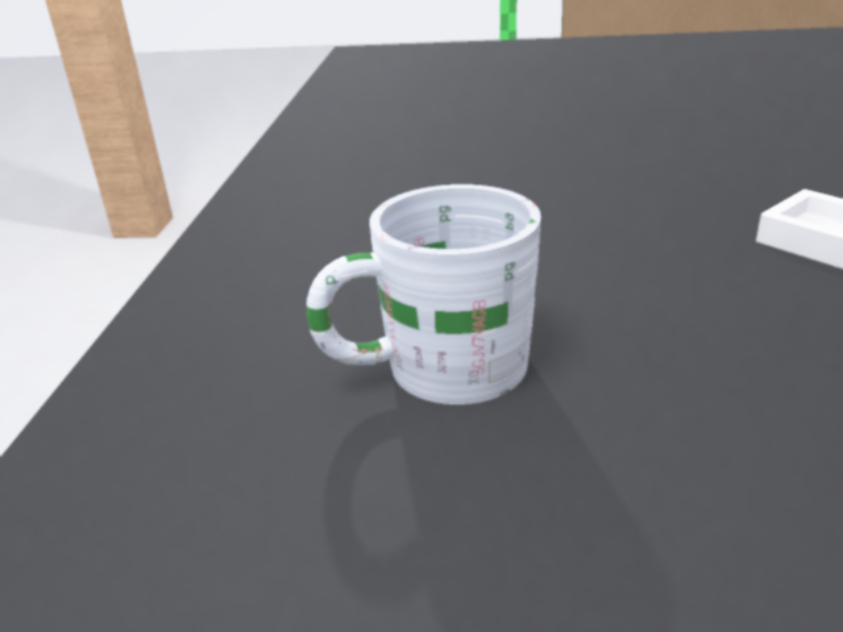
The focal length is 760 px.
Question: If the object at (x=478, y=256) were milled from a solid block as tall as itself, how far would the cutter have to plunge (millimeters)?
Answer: 74

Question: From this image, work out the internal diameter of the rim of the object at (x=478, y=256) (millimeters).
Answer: 65

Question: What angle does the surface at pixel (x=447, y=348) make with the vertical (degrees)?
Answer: 4

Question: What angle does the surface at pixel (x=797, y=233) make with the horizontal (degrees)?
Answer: 89

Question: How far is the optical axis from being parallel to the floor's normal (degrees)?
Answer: 59

